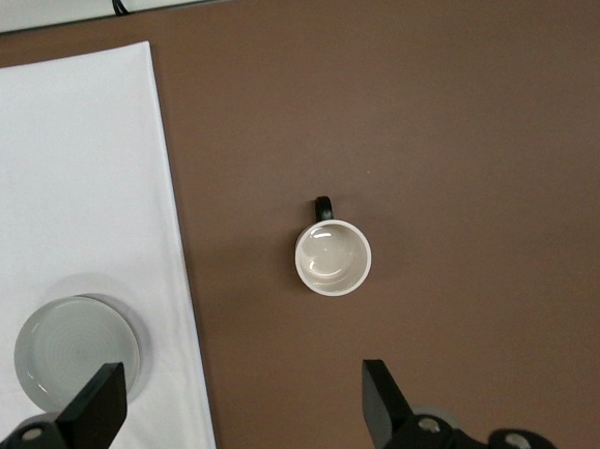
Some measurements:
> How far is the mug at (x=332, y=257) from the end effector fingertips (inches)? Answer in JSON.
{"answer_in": 16.9}
